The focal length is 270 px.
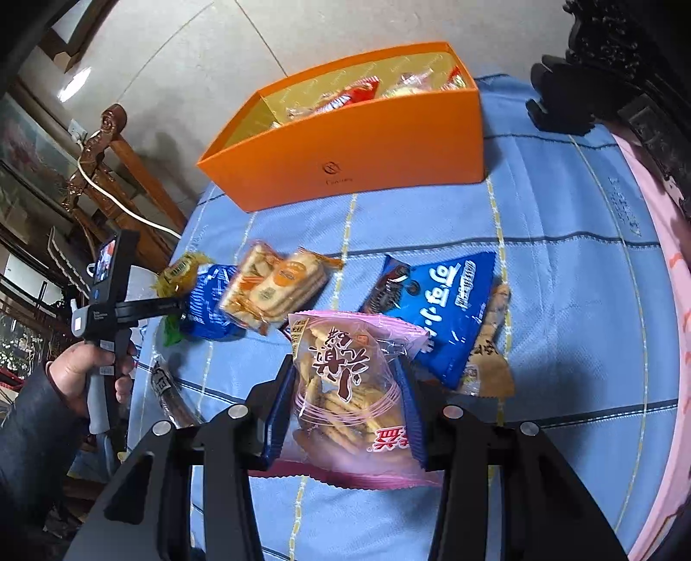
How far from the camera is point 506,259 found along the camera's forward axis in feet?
0.664

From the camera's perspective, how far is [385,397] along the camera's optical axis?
0.333 feet

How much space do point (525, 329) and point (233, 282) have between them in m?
0.262

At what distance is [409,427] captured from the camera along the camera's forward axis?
8.1 centimetres

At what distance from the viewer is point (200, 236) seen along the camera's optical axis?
0.399 meters

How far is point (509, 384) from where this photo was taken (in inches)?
5.50

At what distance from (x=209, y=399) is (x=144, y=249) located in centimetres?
62.5

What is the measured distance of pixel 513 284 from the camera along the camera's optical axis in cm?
19.2

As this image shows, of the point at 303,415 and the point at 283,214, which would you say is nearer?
the point at 303,415

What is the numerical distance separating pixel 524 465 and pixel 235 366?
0.274m

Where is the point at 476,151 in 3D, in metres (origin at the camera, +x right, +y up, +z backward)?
(0.123, 0.135, -0.206)

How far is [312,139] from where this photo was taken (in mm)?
229

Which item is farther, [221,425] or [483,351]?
[483,351]

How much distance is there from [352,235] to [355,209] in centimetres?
3.7

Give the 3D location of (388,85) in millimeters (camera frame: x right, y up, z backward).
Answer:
(64, 326, -321)

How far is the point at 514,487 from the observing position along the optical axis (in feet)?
0.156

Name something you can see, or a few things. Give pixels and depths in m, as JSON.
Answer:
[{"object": "pink biscuit packet", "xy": [345, 380], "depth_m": 0.105}, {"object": "orange box", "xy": [358, 146], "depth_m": 0.232}]

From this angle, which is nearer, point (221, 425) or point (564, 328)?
point (221, 425)
